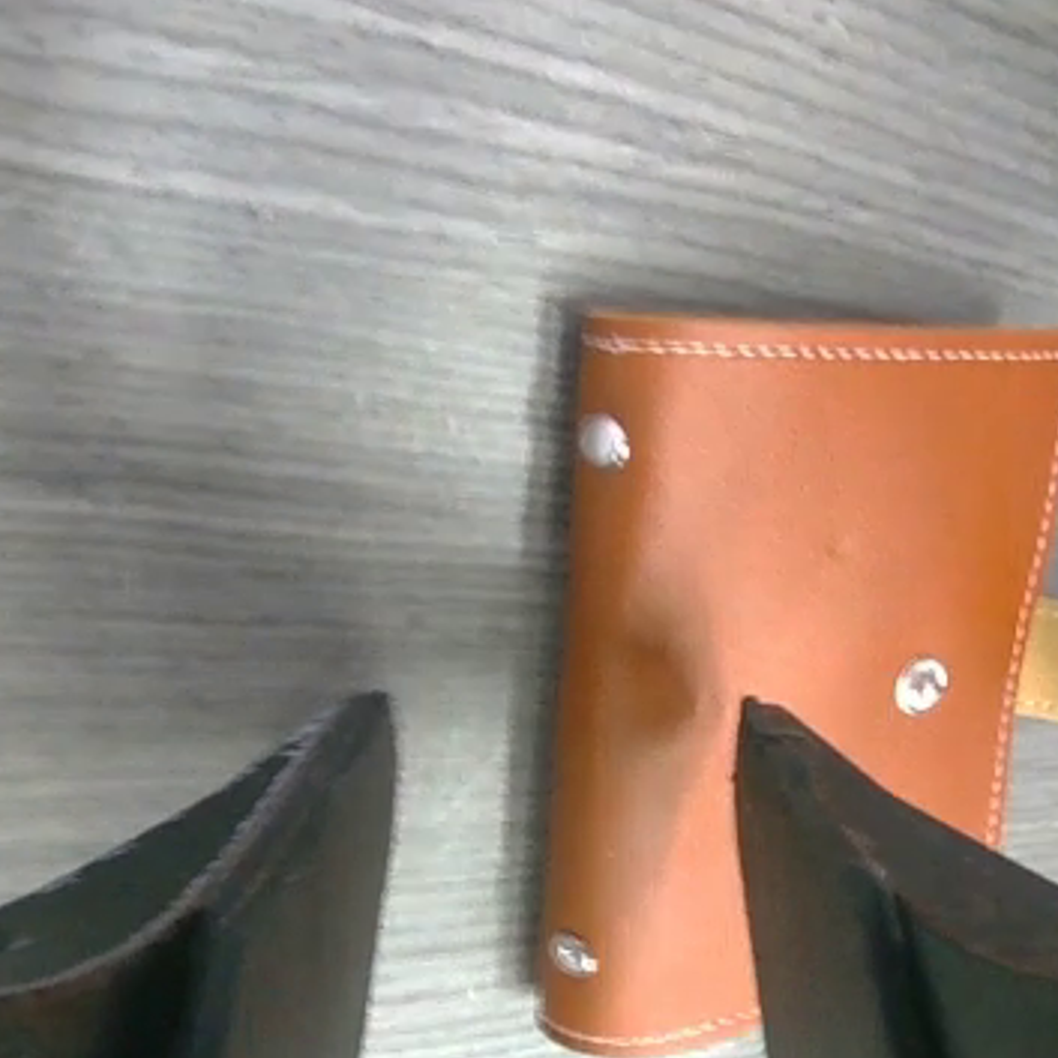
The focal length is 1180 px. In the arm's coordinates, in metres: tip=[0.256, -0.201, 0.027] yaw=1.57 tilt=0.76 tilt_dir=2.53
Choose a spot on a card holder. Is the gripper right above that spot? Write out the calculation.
Card holder: at (807, 585)
Spot straight below the gripper: (506, 693)
Error right in the picture ≈ 0.039 m
Error up in the picture ≈ 0.014 m
Picture right, in the arm's axes = (cos(yaw), sin(yaw)) = (cos(1.57), sin(1.57)) = (0.001, 1.000)
Picture up, in the arm's axes = (-sin(yaw), cos(yaw)) = (-1.000, 0.001)
Move = error right × picture right + error up × picture up = 0.039 × (0.001, 1.000) + 0.014 × (-1.000, 0.001) = (-0.014, 0.039) m
New position = tip + move = (0.256, -0.201) + (-0.014, 0.039) = (0.242, -0.162) m
Length of the move = √((-0.014)² + 0.039²) = 0.041 m
Lined up (within 0.02 m)? 0.041 ≥ 0.02, so no
